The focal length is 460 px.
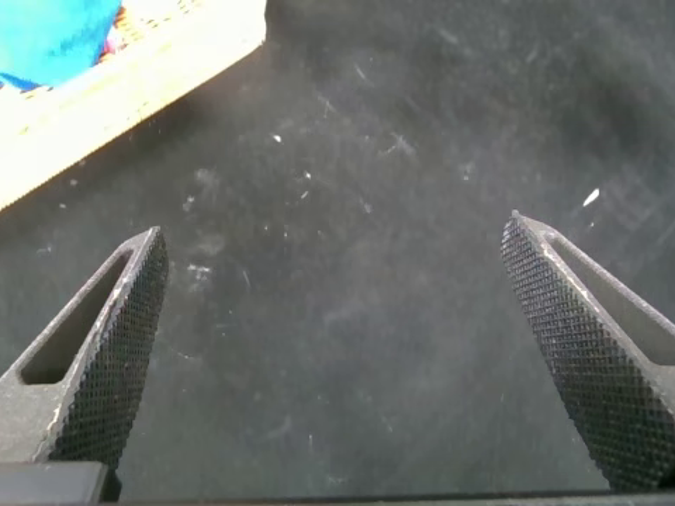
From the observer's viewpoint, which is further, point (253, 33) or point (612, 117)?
point (612, 117)

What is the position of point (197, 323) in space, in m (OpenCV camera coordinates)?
(-0.091, 0.046, 0.287)

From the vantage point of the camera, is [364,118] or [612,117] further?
[612,117]

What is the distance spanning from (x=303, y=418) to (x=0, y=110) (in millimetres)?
285

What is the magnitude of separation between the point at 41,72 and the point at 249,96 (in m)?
0.139

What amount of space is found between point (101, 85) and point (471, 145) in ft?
0.901

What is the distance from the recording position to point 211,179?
1.036 ft

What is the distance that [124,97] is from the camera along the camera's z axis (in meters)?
0.280

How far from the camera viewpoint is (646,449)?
3.20 inches

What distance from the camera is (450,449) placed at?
30.5 cm

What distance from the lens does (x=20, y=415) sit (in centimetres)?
6.6

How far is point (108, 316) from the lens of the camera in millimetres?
86

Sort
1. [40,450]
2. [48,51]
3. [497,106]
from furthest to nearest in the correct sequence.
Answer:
[497,106], [48,51], [40,450]

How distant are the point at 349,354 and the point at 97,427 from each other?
236 mm

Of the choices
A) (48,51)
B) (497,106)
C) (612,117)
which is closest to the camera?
(48,51)

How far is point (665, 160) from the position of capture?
16.67 inches

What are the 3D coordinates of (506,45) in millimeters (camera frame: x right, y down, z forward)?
(150, -185, 417)

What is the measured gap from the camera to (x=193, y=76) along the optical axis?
0.319m

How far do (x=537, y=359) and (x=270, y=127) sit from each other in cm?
25.8

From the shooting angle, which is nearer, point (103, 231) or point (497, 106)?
point (103, 231)

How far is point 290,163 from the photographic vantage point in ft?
1.093

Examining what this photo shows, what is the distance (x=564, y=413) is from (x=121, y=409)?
32.6 cm

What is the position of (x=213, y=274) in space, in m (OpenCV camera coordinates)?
(-0.083, 0.015, 0.297)
